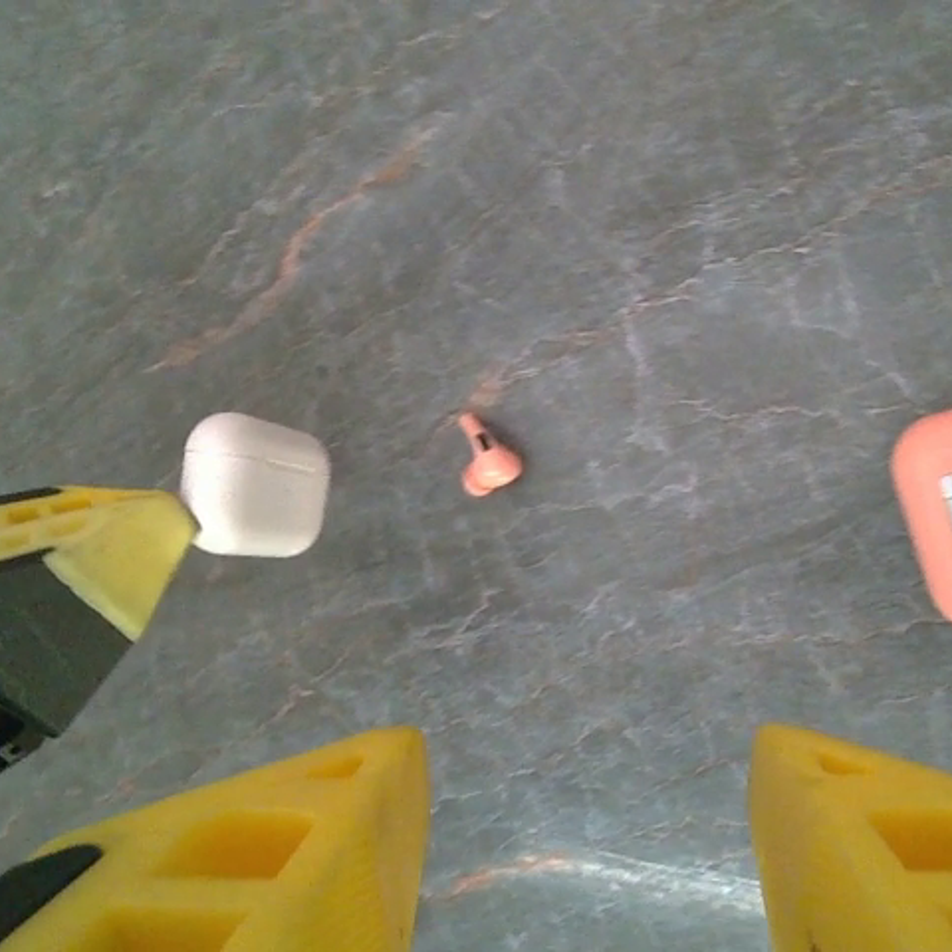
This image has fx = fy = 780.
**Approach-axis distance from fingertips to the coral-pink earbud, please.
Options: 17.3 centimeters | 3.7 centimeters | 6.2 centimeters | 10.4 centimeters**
17.3 centimeters

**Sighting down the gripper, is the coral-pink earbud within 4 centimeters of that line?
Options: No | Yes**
No

